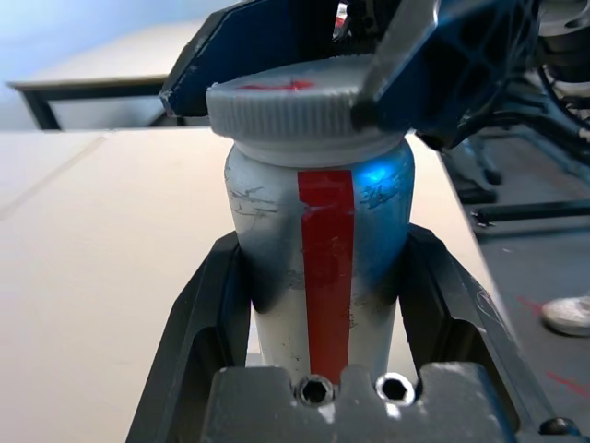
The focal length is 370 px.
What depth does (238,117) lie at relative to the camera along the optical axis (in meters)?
0.084

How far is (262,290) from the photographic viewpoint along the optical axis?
0.113 m

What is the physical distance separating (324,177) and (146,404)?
0.202 ft

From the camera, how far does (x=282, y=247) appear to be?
9.8 cm

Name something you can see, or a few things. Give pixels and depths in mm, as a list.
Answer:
- cap [300,106]: 77 mm

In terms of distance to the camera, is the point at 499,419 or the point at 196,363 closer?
the point at 499,419

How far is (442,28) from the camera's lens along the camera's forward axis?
0.223 ft

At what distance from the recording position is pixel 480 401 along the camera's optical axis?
6.4 cm

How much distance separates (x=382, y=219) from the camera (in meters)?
0.094

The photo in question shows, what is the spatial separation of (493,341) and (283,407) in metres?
0.047

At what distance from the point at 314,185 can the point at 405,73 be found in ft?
0.103

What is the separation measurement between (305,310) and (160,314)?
0.258m

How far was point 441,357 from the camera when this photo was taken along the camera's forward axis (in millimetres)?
90

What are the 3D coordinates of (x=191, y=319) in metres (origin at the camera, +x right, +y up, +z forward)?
(-0.026, -0.023, 0.088)

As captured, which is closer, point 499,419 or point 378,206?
point 499,419

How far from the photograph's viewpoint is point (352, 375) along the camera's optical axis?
0.228ft

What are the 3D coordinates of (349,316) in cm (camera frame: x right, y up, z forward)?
(1.6, -2.7, 10.7)
